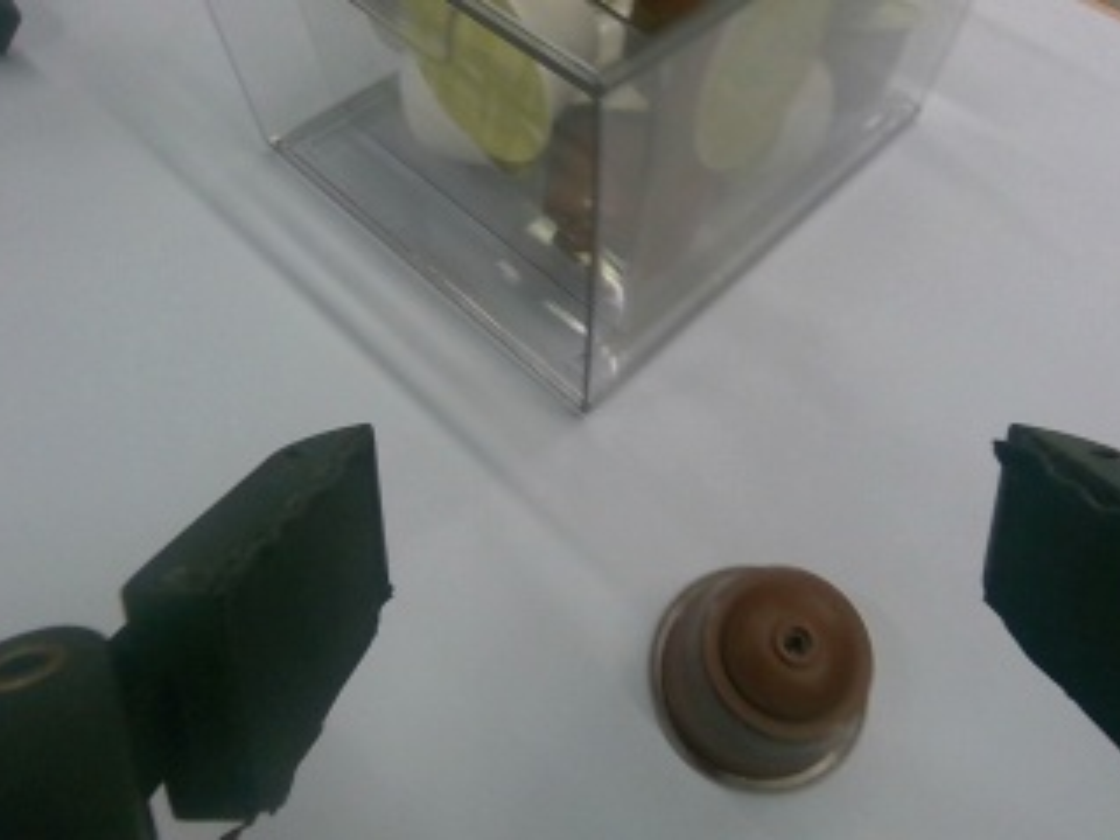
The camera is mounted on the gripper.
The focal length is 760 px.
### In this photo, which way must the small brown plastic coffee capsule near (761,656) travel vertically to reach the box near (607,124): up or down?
up

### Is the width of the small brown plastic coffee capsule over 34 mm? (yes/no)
yes

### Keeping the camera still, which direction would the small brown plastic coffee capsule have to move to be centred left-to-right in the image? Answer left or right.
left

